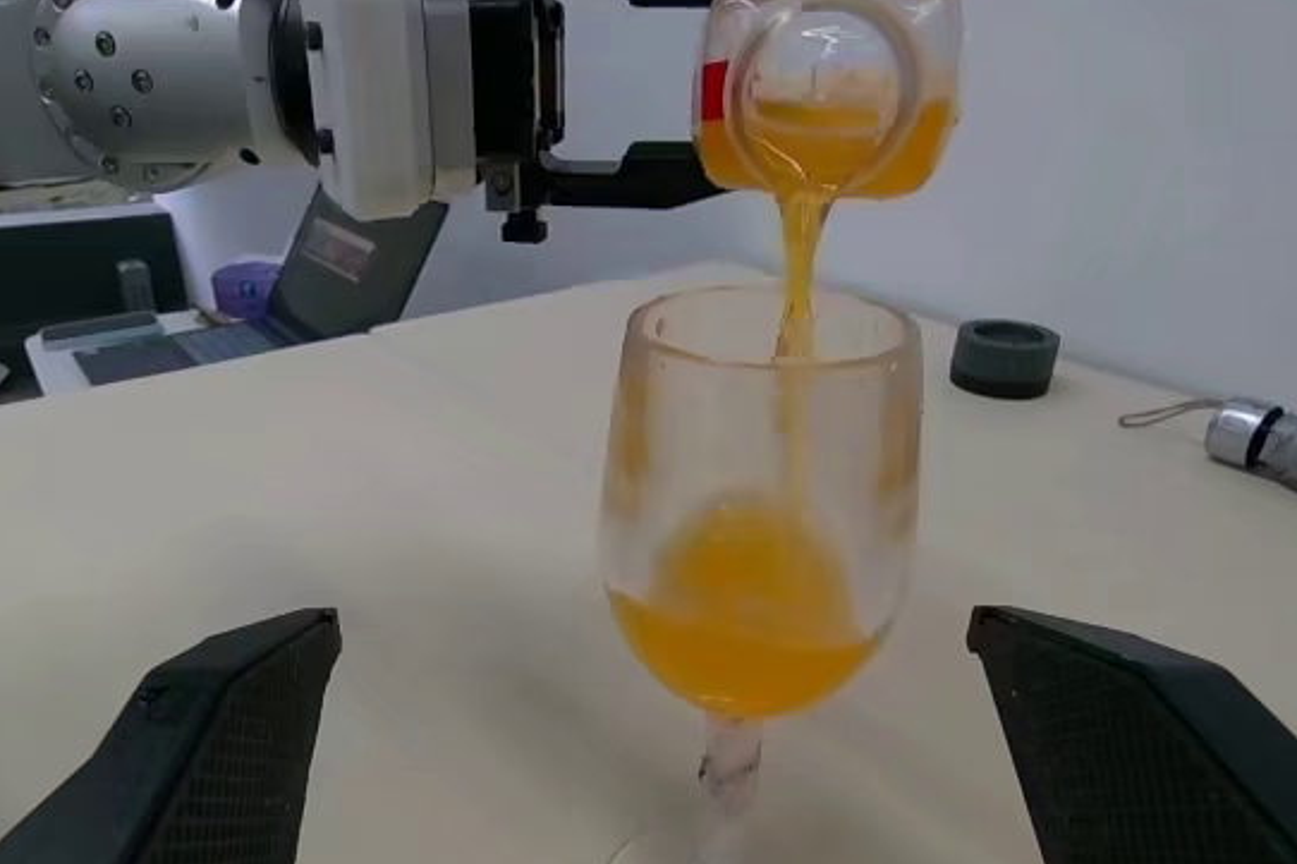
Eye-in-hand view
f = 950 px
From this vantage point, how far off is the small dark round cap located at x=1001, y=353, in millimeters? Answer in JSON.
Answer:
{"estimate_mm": 617}
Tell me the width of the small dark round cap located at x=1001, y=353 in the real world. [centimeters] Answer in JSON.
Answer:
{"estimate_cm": 6.3}
